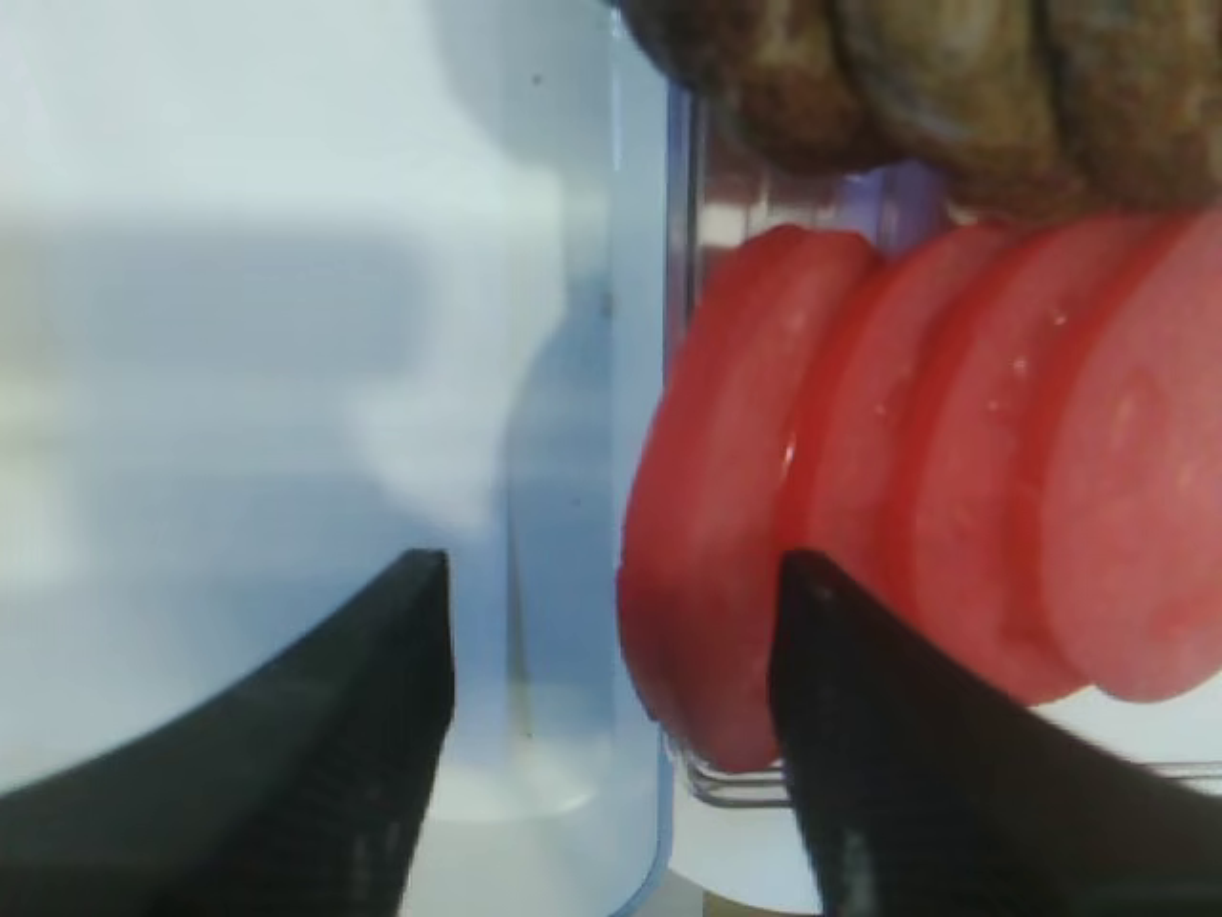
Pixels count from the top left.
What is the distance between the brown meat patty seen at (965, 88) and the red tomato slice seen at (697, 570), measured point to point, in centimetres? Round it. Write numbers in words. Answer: Six centimetres.
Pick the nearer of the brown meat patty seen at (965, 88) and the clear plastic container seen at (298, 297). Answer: The brown meat patty.
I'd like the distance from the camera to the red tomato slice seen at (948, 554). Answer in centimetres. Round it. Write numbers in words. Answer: Fourteen centimetres.
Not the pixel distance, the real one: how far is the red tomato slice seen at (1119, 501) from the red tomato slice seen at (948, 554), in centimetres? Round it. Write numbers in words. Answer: Three centimetres.
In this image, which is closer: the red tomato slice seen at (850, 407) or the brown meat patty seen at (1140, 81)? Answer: The brown meat patty.
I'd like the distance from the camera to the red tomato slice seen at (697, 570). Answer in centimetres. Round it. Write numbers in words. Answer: Eleven centimetres.
